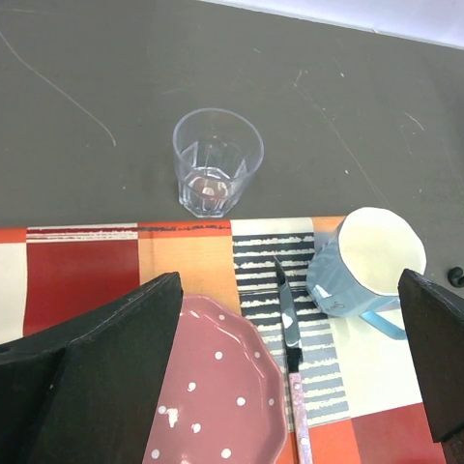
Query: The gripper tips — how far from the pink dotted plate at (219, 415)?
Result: 22.5 cm
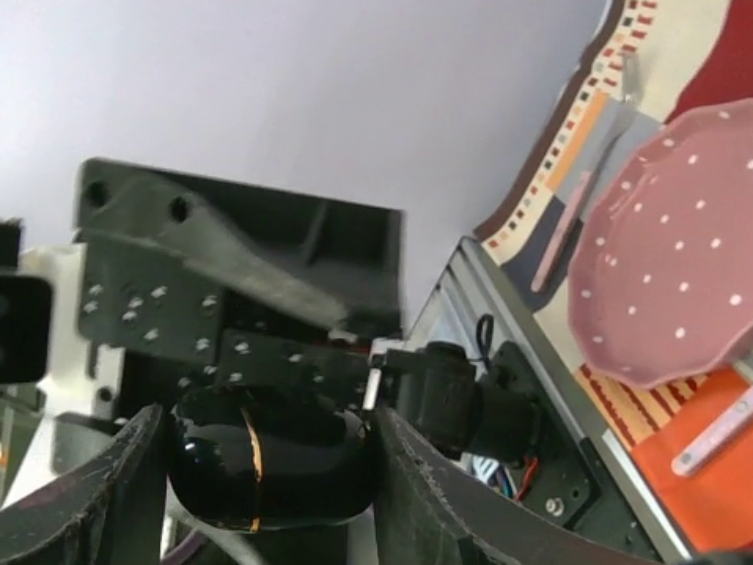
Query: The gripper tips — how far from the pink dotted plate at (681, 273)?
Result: 38.1 cm
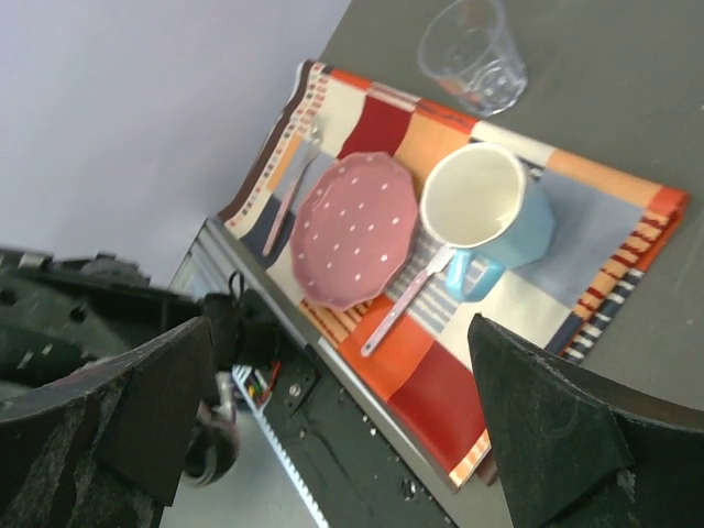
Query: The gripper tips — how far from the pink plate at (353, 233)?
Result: 38.2 cm
